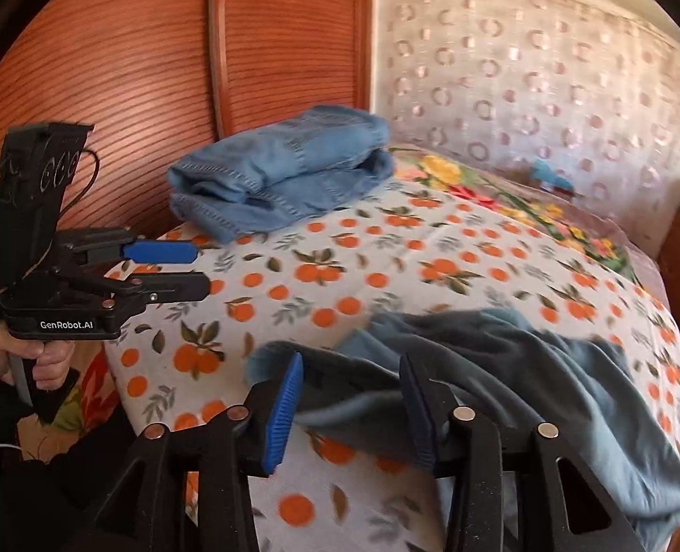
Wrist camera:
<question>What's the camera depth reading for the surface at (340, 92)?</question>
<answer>1084 mm</answer>
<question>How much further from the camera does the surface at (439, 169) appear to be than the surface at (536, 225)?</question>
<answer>284 mm</answer>
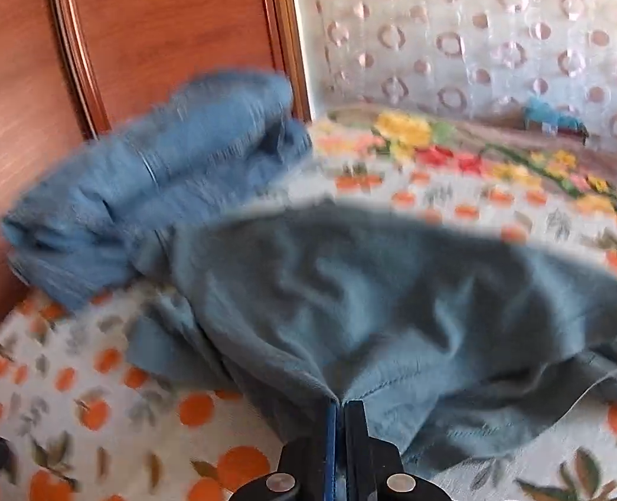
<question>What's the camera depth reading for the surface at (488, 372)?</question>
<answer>158 mm</answer>
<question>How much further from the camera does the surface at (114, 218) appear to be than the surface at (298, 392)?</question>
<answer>145 mm</answer>
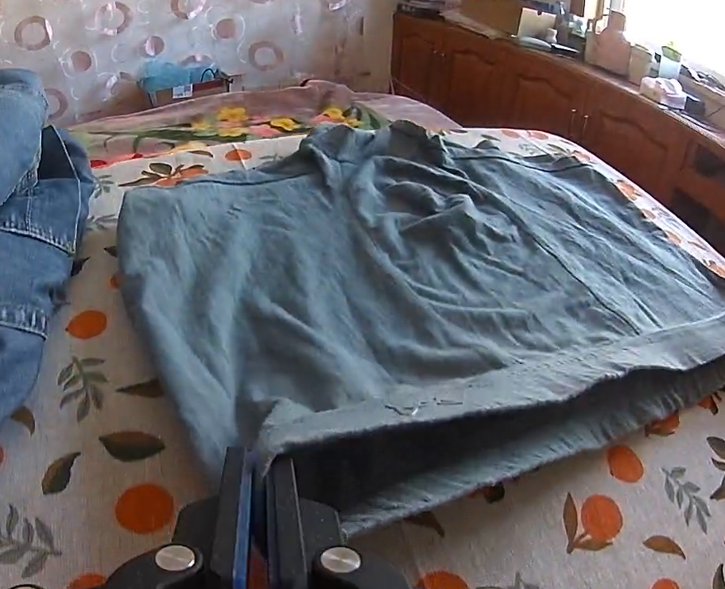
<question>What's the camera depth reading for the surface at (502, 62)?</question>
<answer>1661 mm</answer>
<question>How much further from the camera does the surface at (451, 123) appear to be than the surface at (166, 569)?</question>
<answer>1338 mm</answer>
